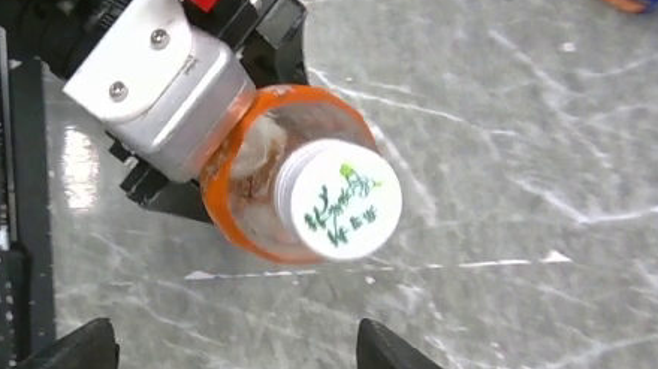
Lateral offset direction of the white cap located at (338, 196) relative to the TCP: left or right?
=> right
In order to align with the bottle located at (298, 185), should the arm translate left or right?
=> right
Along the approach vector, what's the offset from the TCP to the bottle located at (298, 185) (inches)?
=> 1.1
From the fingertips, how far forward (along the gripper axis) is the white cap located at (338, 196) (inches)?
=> 1.1
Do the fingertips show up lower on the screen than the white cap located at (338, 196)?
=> yes
